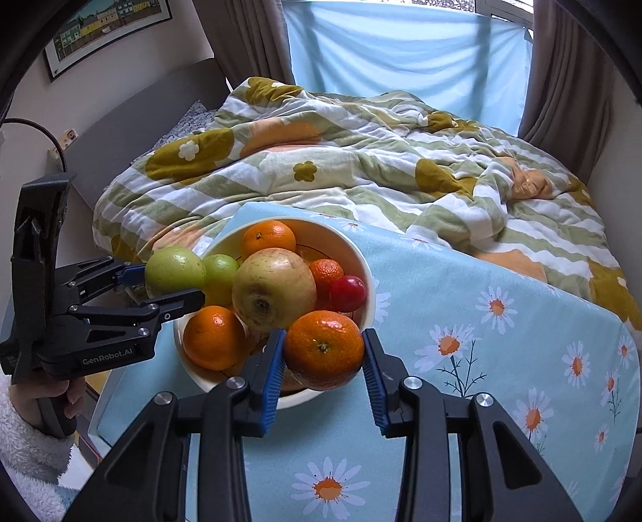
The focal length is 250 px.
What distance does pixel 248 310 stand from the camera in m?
0.182

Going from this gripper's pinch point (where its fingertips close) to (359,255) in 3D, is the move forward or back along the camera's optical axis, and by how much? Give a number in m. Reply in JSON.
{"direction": "forward", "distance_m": 0.096}

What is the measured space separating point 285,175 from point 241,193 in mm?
138

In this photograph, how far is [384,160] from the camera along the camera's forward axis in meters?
0.601

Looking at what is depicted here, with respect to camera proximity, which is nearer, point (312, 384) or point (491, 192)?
point (312, 384)

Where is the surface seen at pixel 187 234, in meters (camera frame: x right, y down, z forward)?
(-0.376, -0.113, 0.613)

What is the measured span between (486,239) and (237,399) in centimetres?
55.4

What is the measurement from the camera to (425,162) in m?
0.556

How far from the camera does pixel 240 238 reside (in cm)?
27.1

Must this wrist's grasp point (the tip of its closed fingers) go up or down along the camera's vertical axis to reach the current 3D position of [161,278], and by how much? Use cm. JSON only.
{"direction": "up", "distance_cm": 3.4}

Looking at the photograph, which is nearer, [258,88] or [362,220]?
[362,220]

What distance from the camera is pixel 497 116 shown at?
0.862 metres

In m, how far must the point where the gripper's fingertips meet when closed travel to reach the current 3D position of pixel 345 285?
0.081

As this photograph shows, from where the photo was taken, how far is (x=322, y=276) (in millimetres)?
218

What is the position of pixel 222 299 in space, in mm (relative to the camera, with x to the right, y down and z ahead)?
(-98, 24, 229)

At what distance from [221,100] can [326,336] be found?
160.5 cm

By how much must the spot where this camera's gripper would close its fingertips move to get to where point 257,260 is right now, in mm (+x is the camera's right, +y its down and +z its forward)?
(-50, -47, 55)

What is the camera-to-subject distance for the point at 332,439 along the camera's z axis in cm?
17.4

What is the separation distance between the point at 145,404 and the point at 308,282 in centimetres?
23.7

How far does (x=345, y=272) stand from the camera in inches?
9.55

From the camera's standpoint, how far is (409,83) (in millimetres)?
952

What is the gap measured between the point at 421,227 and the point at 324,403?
35.2 centimetres

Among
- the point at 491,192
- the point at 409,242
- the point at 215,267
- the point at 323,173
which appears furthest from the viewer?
the point at 323,173

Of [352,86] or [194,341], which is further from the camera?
[352,86]

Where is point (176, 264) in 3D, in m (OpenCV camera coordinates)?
(-0.115, -0.008, 0.171)

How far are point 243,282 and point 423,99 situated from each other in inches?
54.74

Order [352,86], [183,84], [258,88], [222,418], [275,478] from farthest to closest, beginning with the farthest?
[352,86] > [183,84] > [258,88] > [275,478] > [222,418]
